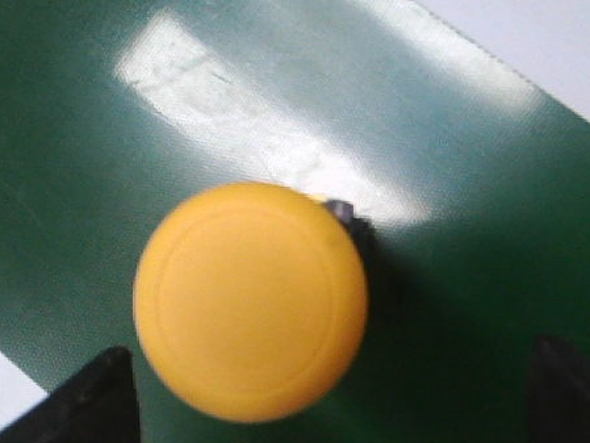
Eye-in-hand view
Measure how much further back the surface at column 552, row 124 is relative to the surface at column 277, row 238. (in metres) No need to be exact. Use a full sentence.
The distance from the camera to the surface at column 552, row 124 exceeds that to the surface at column 277, row 238 by 0.06 meters.
Measure how much further back the surface at column 66, row 255 is relative to the yellow button seen at column 251, row 300. (in metres) No need to be exact. Use a full sentence.
The distance from the camera to the surface at column 66, row 255 exceeds that to the yellow button seen at column 251, row 300 by 0.08 meters.
The surface at column 50, row 293 — depth (metres)? No need to be exact. Use a full sentence.
The depth of the surface at column 50, row 293 is 0.19 meters.
how far is the yellow button seen at column 251, row 300 from the surface at column 75, row 34 in real life
(in metres) No need to be exact. Use a full sentence.
The vector from the surface at column 75, row 34 to the yellow button seen at column 251, row 300 has a length of 0.12 meters.
Need depth of the surface at column 75, row 34 from the camera. (in metres) No need to be exact. Use a full sentence.
The camera is separated from the surface at column 75, row 34 by 0.19 meters.
Along the viewing direction, how far away is the surface at column 160, row 212 (metres)? No need to be exact. Use a full sentence.
From where the picture was taken, the surface at column 160, row 212 is about 0.18 meters away.
